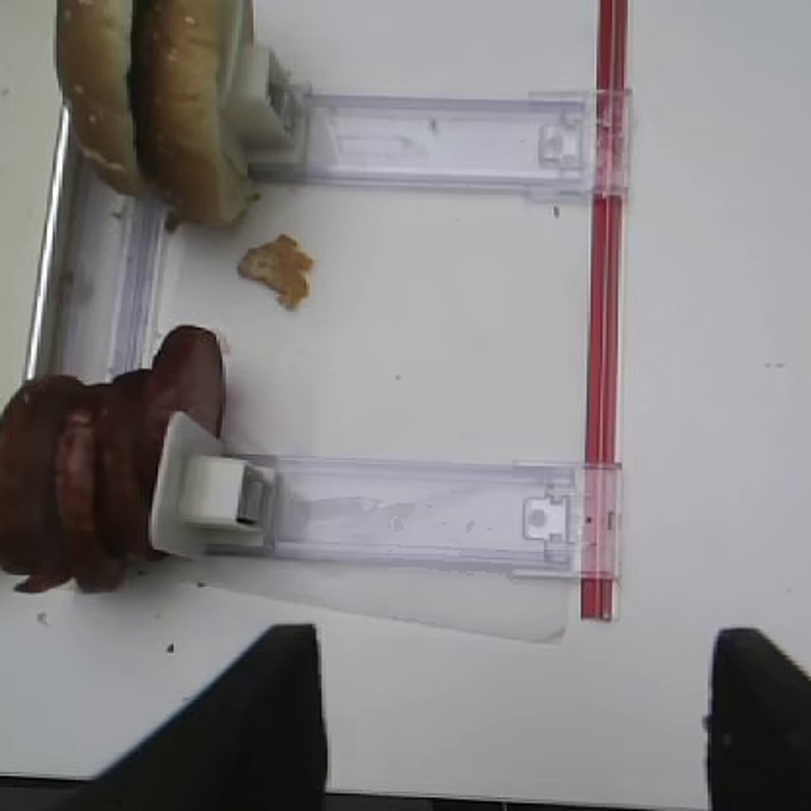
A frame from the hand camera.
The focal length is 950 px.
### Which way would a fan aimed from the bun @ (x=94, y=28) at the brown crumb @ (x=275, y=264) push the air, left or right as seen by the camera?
right

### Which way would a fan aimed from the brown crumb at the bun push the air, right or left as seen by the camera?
left

